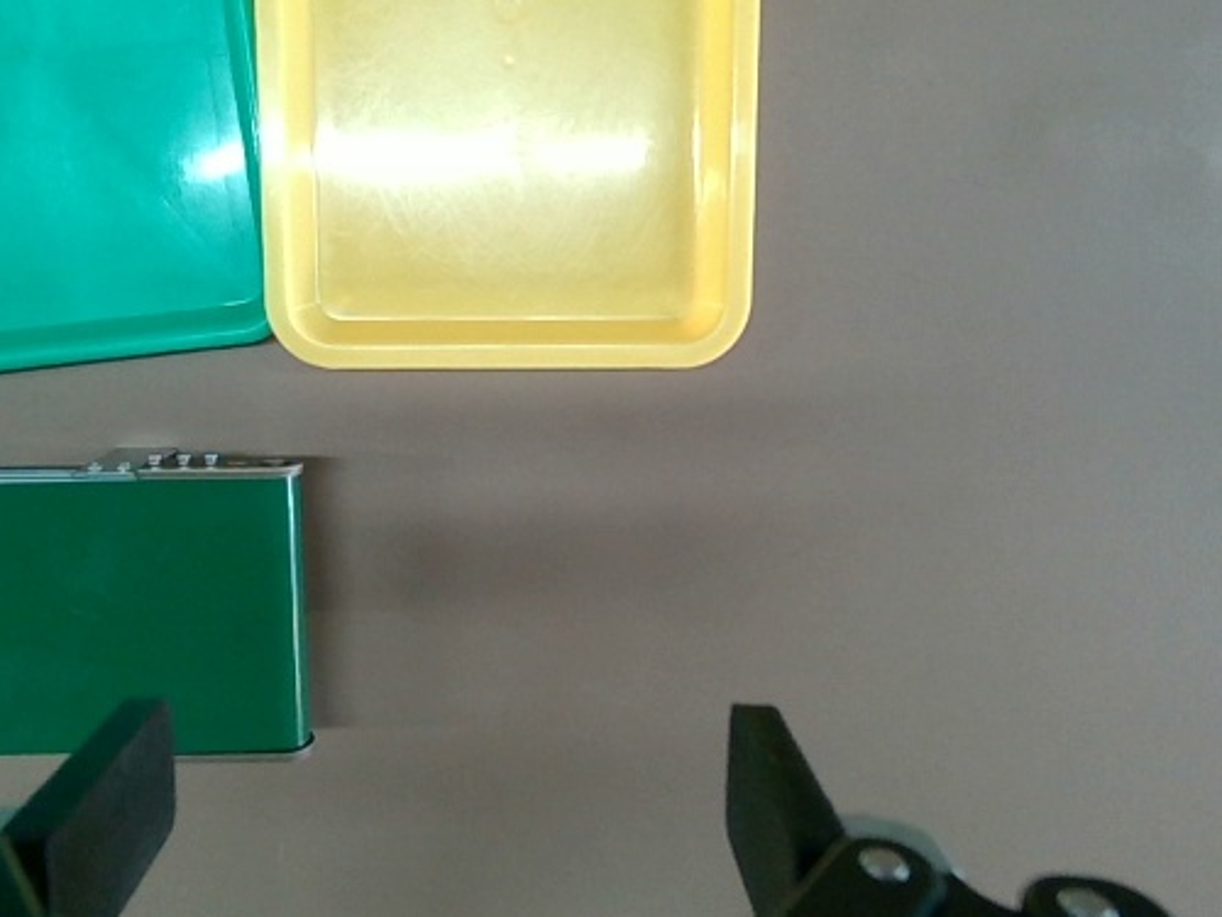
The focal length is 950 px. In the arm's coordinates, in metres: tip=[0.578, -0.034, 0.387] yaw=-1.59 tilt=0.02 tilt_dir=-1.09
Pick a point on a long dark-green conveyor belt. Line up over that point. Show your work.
Long dark-green conveyor belt: at (8, 612)
Going straight down, the gripper lands at: (485, 416)
Gap right in the image ≈ -0.248 m
Gap up in the image ≈ -0.090 m
Image right, in the arm's axes = (cos(yaw), sin(yaw)) = (cos(-1.59), sin(-1.59)) = (-0.019, -1.000)
Image up, in the arm's axes = (-sin(yaw), cos(yaw)) = (1.000, -0.019)
Move = gap right × image right + gap up × image up = -0.248 × (-0.019, -1.000) + (-0.090) × (1.000, -0.019) = (-0.085, 0.250) m
New position = tip + move = (0.578, -0.034) + (-0.085, 0.250) = (0.493, 0.216) m
Length of the move = √((-0.085)² + 0.250²) = 0.264 m
Already lined up (within 0.02 m)? 0.264 ≥ 0.02, so no
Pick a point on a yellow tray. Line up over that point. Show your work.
Yellow tray: at (507, 86)
Going straight down, the gripper lands at: (485, 416)
Gap right in the image ≈ 0.016 m
Gap up in the image ≈ 0.185 m
Image right, in the arm's axes = (cos(yaw), sin(yaw)) = (cos(-1.59), sin(-1.59)) = (-0.019, -1.000)
Image up, in the arm's axes = (-sin(yaw), cos(yaw)) = (1.000, -0.019)
Move = gap right × image right + gap up × image up = 0.016 × (-0.019, -1.000) + 0.185 × (1.000, -0.019) = (0.185, -0.020) m
New position = tip + move = (0.578, -0.034) + (0.185, -0.020) = (0.763, -0.054) m
Length of the move = √(0.185² + (-0.020)²) = 0.186 m
Already lined up (within 0.02 m)? 0.186 ≥ 0.02, so no
